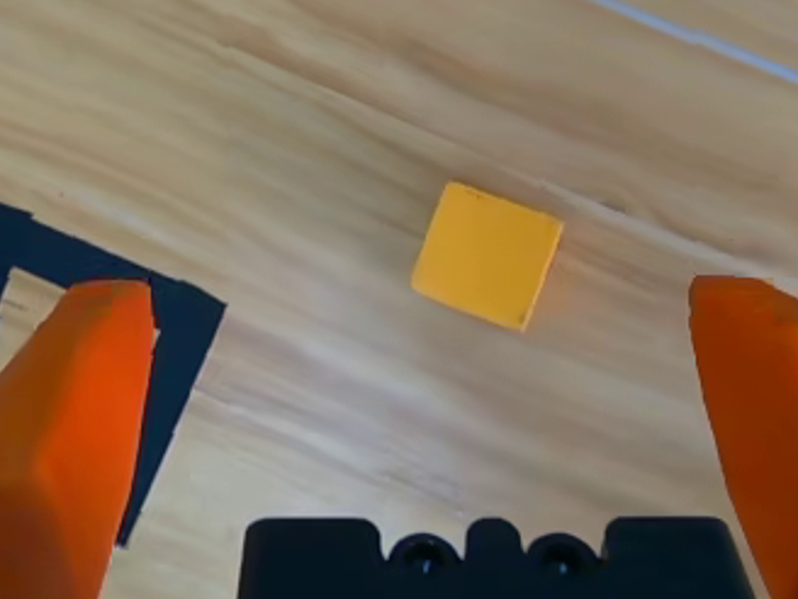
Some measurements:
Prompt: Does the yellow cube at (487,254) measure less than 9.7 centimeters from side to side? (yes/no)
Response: Yes

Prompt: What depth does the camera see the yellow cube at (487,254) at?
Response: 30.9 centimeters

